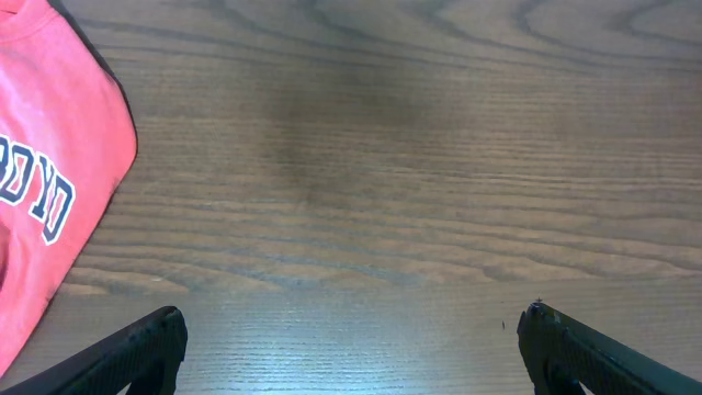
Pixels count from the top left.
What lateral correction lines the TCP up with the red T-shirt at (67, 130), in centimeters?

It comes to 21.7 centimeters to the left.

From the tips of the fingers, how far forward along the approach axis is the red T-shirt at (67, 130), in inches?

I'd say 7.5 inches.

